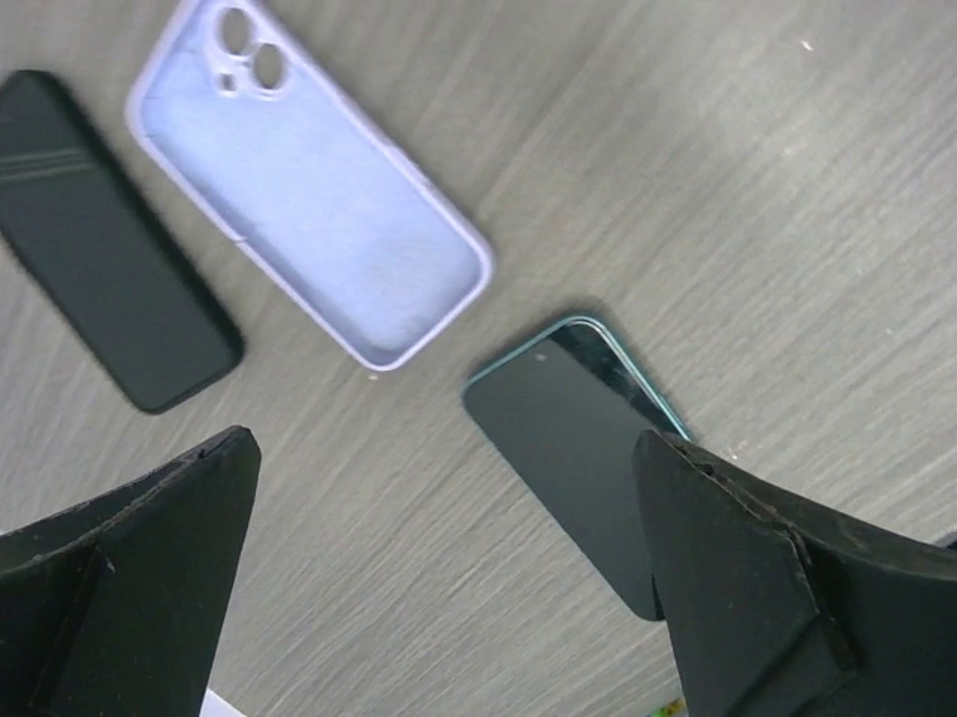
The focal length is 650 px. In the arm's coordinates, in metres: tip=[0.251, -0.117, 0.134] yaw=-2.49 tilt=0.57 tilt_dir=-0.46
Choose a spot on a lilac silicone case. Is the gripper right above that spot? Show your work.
Lilac silicone case: pixel (316, 194)
Spot straight below the gripper: (539, 301)
Offset right in the image ≈ -0.091 m
Offset up in the image ≈ 0.038 m
Image right, in the arm's axes = (cos(yaw), sin(yaw)) = (cos(-2.49), sin(-2.49)) = (-0.795, -0.606)
Image up, in the arm's axes = (-sin(yaw), cos(yaw)) = (0.606, -0.795)
Move = offset right × image right + offset up × image up = -0.091 × (-0.795, -0.606) + 0.038 × (0.606, -0.795) = (0.095, 0.025) m
Target = tip + move = (0.251, -0.117) + (0.095, 0.025) = (0.346, -0.092) m
Distance to move = √(0.095² + 0.025²) = 0.098 m
Lined up (within 0.02 m)? 0.098 ≥ 0.02, so no
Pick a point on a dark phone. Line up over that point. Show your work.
Dark phone: pixel (51, 190)
Spot straight below the gripper: (539, 301)
Offset right in the image ≈ -0.216 m
Offset up in the image ≈ 0.037 m
Image right, in the arm's axes = (cos(yaw), sin(yaw)) = (cos(-2.49), sin(-2.49)) = (-0.795, -0.606)
Image up, in the arm's axes = (-sin(yaw), cos(yaw)) = (0.606, -0.795)
Move = offset right × image right + offset up × image up = -0.216 × (-0.795, -0.606) + 0.037 × (0.606, -0.795) = (0.194, 0.101) m
Target = tip + move = (0.251, -0.117) + (0.194, 0.101) = (0.445, -0.016) m
Distance to move = √(0.194² + 0.101²) = 0.219 m
Lined up to begin with (within 0.02 m)? 0.219 ≥ 0.02, so no
